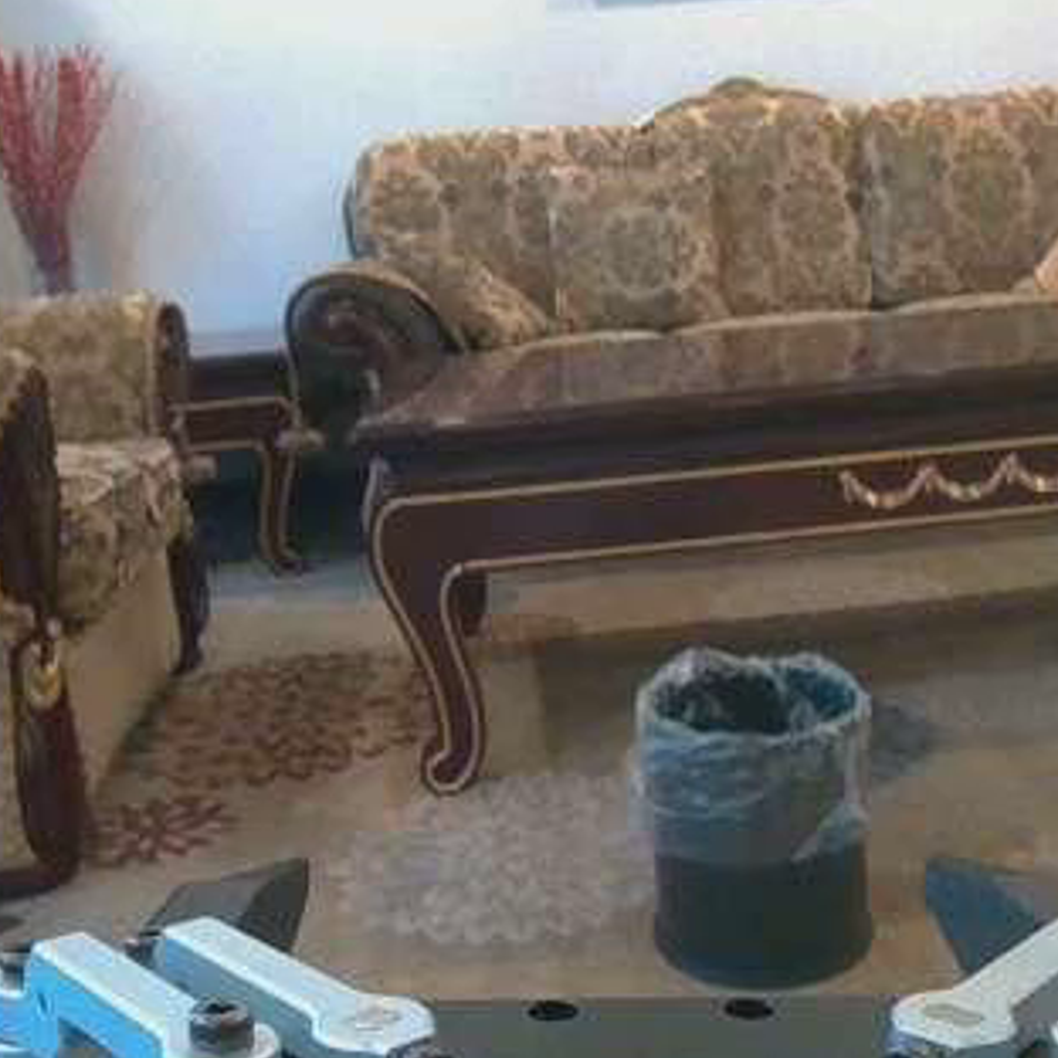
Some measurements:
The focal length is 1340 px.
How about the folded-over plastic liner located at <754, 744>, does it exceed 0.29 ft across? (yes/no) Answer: Yes
